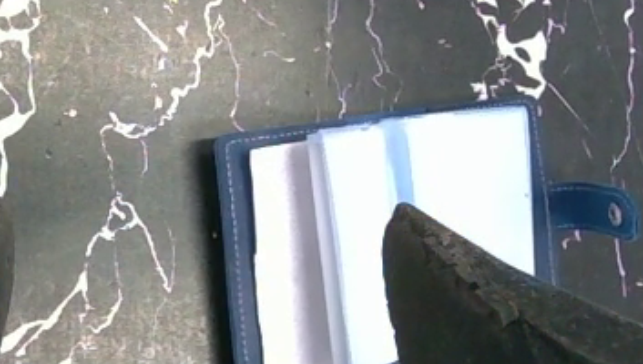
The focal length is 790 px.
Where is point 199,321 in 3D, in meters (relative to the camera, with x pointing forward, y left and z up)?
(0.296, 0.046, -0.052)

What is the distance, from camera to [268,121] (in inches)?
12.06

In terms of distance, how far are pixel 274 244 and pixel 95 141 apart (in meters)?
0.075

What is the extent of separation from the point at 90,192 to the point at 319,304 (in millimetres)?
95

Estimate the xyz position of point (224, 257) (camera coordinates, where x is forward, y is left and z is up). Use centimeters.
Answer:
(30.0, 3.7, -2.8)

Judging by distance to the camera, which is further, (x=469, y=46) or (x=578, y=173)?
(x=578, y=173)

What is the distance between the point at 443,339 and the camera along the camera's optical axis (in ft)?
0.382

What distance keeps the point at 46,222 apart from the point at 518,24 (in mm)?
221

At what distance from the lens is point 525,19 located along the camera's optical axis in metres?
0.362

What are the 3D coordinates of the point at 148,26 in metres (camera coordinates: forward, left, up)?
(0.282, 0.064, 0.057)

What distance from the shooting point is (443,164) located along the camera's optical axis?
1.060 feet

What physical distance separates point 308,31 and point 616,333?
0.775 ft

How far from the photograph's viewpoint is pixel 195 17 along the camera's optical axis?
29.0 centimetres

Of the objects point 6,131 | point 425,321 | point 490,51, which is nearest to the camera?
point 425,321

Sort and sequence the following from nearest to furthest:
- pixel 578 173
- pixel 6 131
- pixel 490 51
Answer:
pixel 6 131
pixel 490 51
pixel 578 173

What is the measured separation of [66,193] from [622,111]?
0.261 meters

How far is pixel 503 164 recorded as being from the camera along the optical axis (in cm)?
33.8

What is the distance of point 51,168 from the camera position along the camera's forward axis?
268mm

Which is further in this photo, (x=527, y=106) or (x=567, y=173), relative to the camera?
(x=567, y=173)

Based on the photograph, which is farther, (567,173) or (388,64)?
(567,173)

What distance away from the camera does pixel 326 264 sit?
300 mm

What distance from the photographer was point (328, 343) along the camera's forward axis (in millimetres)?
304

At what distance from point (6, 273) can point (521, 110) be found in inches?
9.88
